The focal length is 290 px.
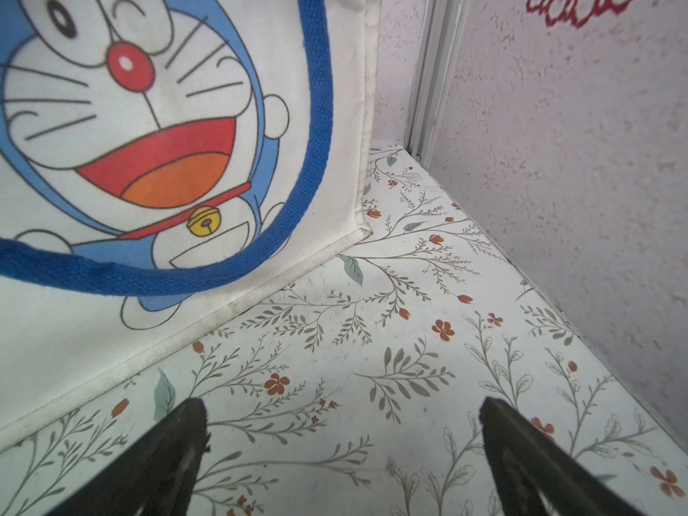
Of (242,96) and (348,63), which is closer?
(242,96)

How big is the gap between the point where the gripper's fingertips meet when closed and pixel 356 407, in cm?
9.9

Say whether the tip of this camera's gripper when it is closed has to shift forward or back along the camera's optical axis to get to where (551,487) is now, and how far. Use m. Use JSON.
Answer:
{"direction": "back", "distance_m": 0.031}

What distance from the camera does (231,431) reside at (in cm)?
17.3

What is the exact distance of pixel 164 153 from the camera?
14.3 cm

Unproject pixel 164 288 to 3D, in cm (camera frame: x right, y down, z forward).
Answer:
(-10.4, 1.6, 16.7)

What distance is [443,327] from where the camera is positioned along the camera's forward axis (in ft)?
0.752

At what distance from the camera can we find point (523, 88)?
0.310 meters

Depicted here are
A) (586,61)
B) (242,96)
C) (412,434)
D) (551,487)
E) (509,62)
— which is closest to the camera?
(551,487)

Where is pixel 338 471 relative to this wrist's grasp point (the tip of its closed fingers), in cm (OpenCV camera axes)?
(-0.4, 6.2, 6.6)

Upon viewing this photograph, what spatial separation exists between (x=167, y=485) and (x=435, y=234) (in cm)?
28.3

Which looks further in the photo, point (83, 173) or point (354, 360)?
point (354, 360)

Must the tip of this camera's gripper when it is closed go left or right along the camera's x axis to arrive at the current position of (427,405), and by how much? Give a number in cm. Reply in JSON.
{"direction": "right", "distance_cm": 5.3}

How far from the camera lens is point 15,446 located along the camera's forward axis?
161 millimetres

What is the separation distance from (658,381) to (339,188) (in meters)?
0.295

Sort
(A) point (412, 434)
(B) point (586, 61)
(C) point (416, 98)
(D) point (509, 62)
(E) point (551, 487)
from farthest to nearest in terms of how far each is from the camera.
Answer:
(C) point (416, 98) > (D) point (509, 62) > (B) point (586, 61) > (A) point (412, 434) > (E) point (551, 487)

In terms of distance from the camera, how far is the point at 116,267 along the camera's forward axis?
153mm

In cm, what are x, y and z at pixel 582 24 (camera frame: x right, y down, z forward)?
(20.9, -19.1, 24.8)

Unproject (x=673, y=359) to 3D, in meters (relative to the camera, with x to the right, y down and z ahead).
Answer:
(0.251, 0.072, 0.220)

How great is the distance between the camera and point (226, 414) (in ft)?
0.587

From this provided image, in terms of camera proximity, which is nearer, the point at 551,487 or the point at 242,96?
the point at 551,487

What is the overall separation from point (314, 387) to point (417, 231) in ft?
0.616

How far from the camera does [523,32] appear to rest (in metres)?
0.302

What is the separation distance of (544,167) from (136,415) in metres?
0.401

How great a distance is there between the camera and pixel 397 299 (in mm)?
246

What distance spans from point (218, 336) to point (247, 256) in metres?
0.062

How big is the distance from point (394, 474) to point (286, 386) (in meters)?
0.080
